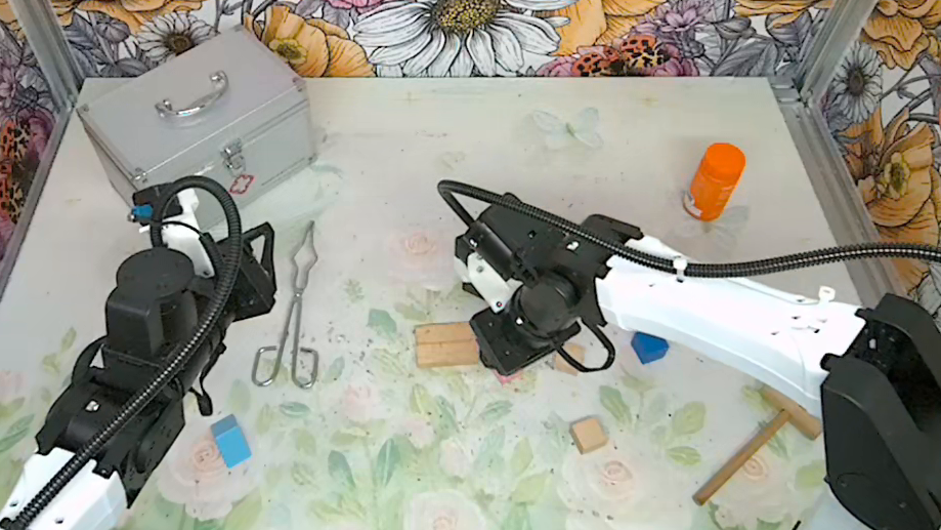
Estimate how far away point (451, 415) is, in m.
0.90
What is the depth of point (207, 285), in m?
0.68
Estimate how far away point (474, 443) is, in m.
0.88
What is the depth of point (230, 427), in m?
0.86
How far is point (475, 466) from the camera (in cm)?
86.0
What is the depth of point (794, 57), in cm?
126.1
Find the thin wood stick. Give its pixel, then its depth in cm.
(737, 459), 85.9 cm
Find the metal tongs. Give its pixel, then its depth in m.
(304, 358), 0.932 m
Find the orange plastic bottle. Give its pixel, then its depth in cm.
(723, 165), 101.5 cm
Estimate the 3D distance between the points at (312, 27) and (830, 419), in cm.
89.5
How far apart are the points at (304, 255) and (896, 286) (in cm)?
80.7
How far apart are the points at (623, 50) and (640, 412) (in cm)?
57.7
